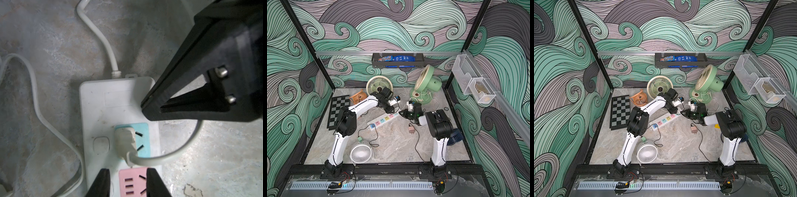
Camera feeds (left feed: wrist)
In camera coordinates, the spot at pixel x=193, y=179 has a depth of one hundred fifty-nine millimetres.
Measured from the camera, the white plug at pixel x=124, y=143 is one hundred seven millimetres away.
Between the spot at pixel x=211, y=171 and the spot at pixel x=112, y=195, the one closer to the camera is the spot at pixel x=112, y=195.
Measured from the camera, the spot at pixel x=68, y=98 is one hundred forty-seven millimetres away.
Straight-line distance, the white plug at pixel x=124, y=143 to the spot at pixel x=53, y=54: one hundred twenty-eight millimetres.
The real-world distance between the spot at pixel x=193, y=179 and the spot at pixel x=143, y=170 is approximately eighty-two millimetres.
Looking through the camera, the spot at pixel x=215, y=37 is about seventy-three millimetres away.
